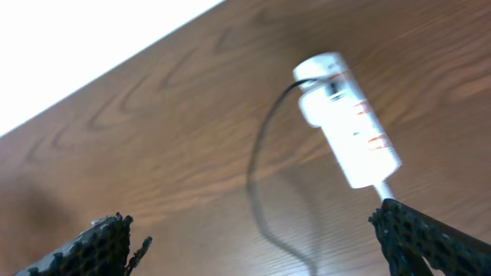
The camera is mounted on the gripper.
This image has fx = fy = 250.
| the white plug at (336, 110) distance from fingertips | 29 centimeters |
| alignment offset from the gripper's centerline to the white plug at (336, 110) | 13 centimeters right; 4 centimeters down |
